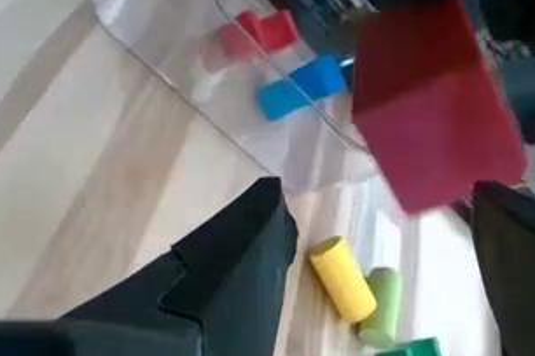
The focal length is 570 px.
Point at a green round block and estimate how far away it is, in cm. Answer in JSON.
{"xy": [385, 280], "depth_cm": 47.5}
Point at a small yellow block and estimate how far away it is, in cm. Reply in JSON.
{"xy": [331, 253], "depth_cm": 42.7}
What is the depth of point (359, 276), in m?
0.439
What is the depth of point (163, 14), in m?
0.404
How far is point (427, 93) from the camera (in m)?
0.113
